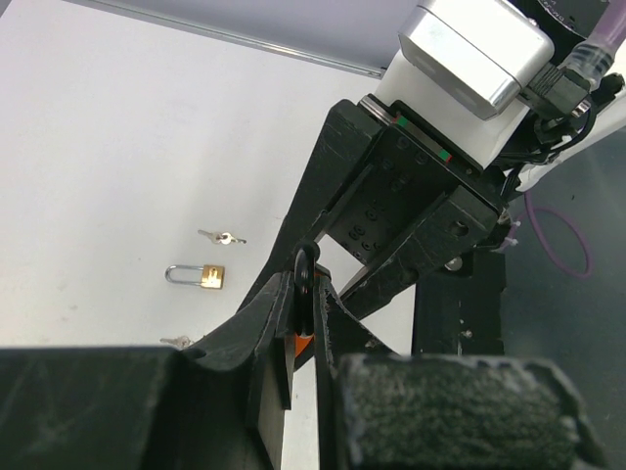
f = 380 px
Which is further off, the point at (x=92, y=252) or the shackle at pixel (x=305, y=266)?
The point at (x=92, y=252)

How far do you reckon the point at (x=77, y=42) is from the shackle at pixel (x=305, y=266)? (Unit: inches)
~27 in

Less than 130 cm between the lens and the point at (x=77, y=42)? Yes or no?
Yes

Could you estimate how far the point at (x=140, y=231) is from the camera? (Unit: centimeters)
~51 cm

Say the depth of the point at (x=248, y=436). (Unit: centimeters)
~6 cm

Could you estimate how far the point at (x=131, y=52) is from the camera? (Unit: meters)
~0.61 m

